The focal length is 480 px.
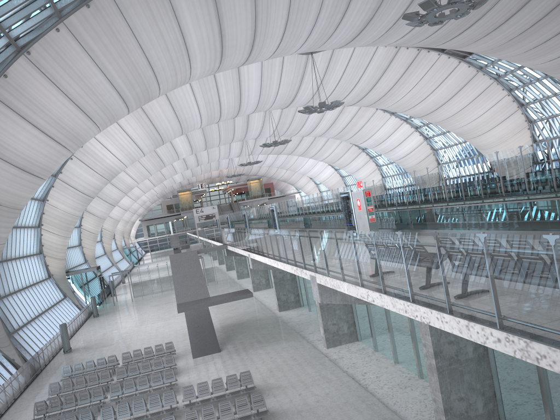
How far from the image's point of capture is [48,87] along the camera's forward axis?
22.6 m

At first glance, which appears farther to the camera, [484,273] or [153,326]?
[153,326]

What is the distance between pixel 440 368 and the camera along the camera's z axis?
41.2 ft

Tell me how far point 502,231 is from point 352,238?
16.6 feet

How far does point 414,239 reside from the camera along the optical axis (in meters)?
6.69

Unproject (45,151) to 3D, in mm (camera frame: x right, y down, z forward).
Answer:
(-12240, -3042, 25331)

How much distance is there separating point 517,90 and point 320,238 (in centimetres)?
4442

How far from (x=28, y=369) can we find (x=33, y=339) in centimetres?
590

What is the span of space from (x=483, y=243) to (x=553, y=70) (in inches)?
1545

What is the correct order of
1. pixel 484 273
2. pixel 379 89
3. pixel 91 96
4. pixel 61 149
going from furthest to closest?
1. pixel 379 89
2. pixel 61 149
3. pixel 91 96
4. pixel 484 273

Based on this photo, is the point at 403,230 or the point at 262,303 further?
the point at 262,303

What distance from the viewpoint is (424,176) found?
18115 millimetres

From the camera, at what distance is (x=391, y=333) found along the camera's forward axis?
1884 centimetres

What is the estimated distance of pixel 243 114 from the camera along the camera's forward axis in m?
49.6

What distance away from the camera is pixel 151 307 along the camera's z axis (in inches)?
1687

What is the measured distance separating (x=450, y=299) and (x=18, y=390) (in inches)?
961

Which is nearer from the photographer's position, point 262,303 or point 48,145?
point 48,145

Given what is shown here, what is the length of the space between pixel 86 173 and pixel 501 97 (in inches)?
1588

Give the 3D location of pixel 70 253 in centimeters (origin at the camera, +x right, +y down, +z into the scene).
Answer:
(-2309, 479, 5340)

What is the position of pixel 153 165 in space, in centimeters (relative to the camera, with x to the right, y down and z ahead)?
(-1607, -561, 6182)

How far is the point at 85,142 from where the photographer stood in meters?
28.6

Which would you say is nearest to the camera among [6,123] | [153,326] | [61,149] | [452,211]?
[452,211]

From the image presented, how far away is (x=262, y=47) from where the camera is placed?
96.9ft
